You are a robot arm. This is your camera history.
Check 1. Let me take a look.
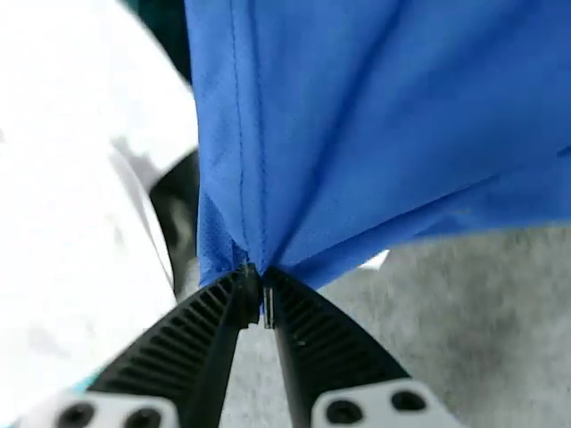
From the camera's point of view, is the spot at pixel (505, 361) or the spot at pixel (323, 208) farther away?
the spot at pixel (505, 361)
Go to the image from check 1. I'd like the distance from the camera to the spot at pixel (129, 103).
160 mm
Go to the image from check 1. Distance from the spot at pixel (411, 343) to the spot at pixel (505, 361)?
59 mm
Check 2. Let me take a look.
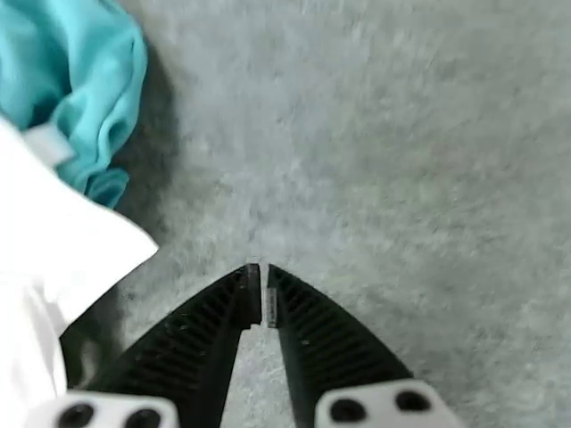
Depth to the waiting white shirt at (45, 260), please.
166 mm
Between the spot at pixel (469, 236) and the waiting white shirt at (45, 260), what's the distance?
191 mm
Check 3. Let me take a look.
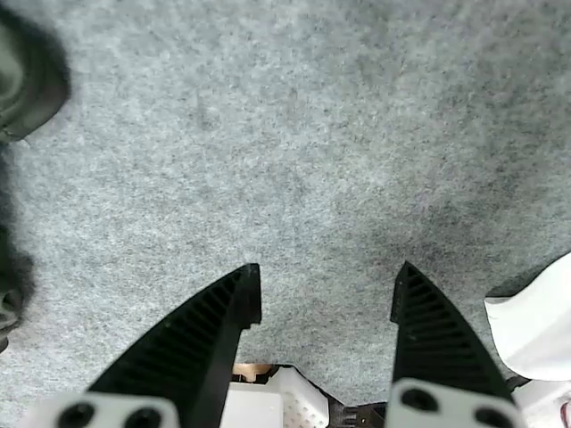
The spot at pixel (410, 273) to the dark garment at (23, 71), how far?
145 mm
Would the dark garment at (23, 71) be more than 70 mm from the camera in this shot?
yes
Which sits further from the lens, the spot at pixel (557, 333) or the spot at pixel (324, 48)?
the spot at pixel (557, 333)
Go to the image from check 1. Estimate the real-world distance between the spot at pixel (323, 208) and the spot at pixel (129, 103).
87 mm
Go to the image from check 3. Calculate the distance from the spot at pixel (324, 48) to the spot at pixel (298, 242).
95 mm
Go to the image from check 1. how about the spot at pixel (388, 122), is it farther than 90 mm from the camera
yes
